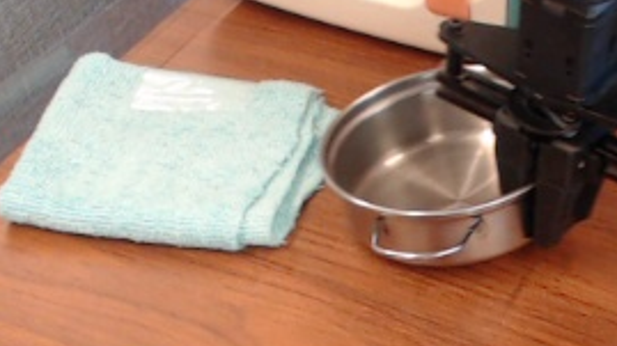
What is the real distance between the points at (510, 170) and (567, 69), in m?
0.053
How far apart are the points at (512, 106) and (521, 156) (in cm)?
1.9
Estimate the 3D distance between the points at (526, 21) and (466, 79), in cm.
4.9
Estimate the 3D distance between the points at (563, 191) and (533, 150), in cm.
2.1
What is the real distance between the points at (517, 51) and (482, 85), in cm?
3.3
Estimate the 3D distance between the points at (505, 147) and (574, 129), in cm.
2.8
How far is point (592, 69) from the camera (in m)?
0.453
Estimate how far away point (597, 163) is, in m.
0.480
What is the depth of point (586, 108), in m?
0.460
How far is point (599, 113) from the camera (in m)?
0.459
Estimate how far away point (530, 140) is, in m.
0.485
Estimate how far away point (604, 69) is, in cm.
46.1
